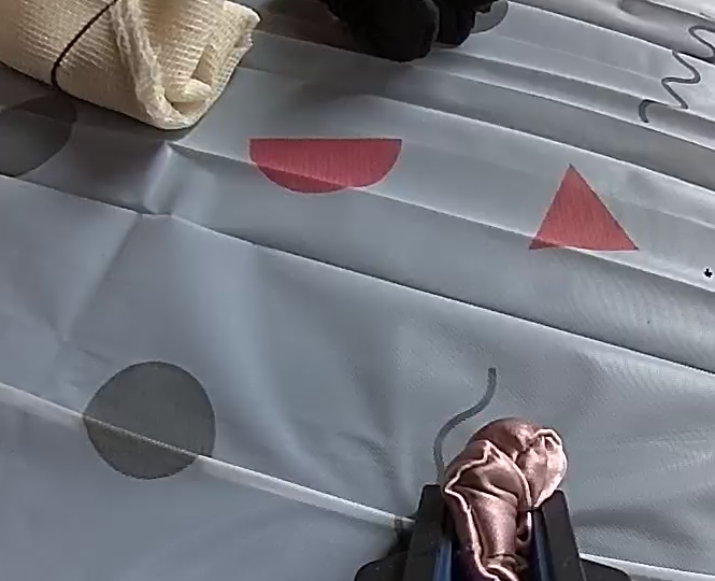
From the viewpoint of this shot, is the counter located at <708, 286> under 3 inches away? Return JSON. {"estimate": false}
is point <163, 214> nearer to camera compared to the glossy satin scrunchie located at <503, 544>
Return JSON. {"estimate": false}
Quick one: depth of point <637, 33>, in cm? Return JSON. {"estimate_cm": 18.5}
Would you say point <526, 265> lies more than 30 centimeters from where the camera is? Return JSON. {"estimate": false}
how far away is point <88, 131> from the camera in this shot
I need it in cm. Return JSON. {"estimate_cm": 17.0}
